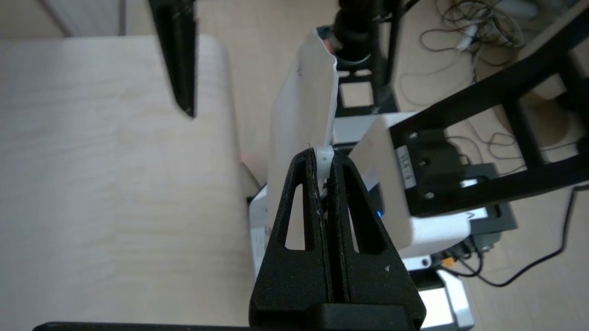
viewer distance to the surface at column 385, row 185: 0.31 meters
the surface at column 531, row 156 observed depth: 0.22 meters
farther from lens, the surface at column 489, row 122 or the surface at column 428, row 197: the surface at column 489, row 122
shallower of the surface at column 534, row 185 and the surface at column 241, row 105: the surface at column 534, row 185
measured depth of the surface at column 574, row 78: 0.19 meters
